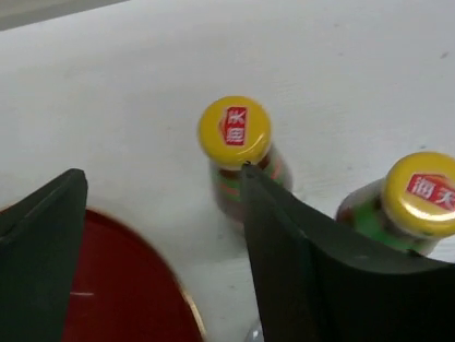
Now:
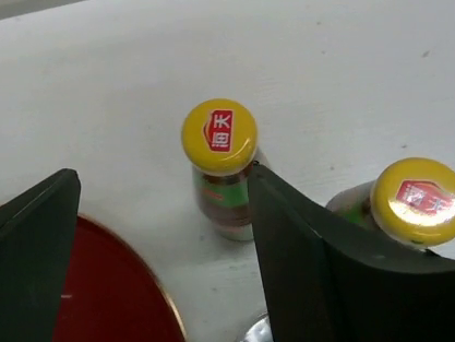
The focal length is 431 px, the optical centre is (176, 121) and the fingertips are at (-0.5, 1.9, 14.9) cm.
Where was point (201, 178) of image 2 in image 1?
[217, 174]
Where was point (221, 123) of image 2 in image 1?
[236, 118]
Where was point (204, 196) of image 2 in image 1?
[221, 192]
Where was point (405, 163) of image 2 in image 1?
[414, 157]
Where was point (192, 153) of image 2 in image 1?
[208, 148]
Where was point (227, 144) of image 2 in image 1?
[241, 139]
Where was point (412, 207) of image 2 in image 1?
[422, 199]
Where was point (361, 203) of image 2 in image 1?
[374, 199]
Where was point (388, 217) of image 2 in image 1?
[399, 211]
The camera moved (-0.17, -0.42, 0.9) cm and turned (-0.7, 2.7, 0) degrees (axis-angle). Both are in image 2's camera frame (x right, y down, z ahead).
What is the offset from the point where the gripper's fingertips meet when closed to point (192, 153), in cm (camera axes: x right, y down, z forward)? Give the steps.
Match in image 1: (208, 148)
Lens distortion: small, but the parallax is too slight for a reliable depth
Depth ≈ 18.4 cm
Right of the camera = (x − centre x) × depth / focal length = (192 − 176) × 18.4 / 431 = 0.7 cm
Down from the camera = (y − centre y) × depth / focal length = (153 − 121) × 18.4 / 431 = 1.4 cm
Offset = (right, down, depth) − fingertips = (0.7, 1.4, 18.4) − (-0.5, 1.9, 14.9) = (1.2, -0.5, 3.5) cm
Would closing now pinch that exact spot? no
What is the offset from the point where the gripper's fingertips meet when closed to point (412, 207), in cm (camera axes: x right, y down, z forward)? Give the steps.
Match in image 1: (422, 199)
Lens distortion: small
With the camera's turn undone = (422, 199) rotated by (0.7, -2.7, 0) degrees = (395, 192)
Parallax in x = 395 − 412 = -17 px
Pixels from centre = 395 − 176 = 219 px
Depth = (focal length × move right − pixels from centre × move ahead) / parallax = (431 × (-0.17) − 219 × 0.9) / (-17) = (-73.27 − 197.1) / (-17) = -270.37 / (-17) = 15.9 cm
Right of the camera = (x − centre x) × depth / focal length = (412 − 176) × 15.9 / 431 = 8.7 cm
Down from the camera = (y − centre y) × depth / focal length = (207 − 121) × 15.9 / 431 = 3.2 cm
Offset = (right, down, depth) − fingertips = (8.7, 3.2, 15.9) − (-0.5, 1.9, 14.9) = (9.2, 1.3, 1.0) cm
Would closing now pinch that exact spot? no
